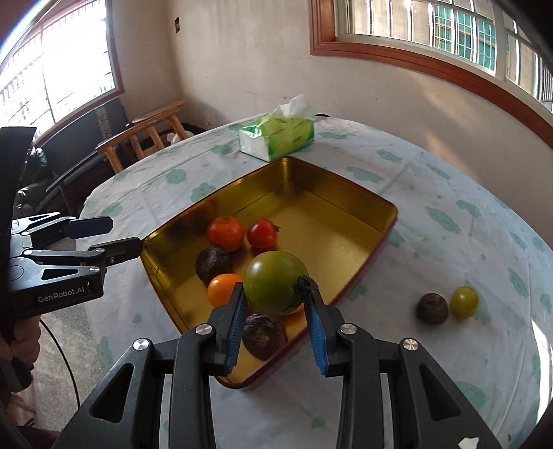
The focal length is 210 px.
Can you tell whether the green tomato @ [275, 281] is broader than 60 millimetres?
No
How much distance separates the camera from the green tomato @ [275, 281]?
10.3 centimetres
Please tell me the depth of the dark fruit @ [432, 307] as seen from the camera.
15.4 centimetres
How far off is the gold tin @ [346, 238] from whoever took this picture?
24.4 centimetres
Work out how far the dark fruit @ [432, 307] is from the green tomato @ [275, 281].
16.7 centimetres
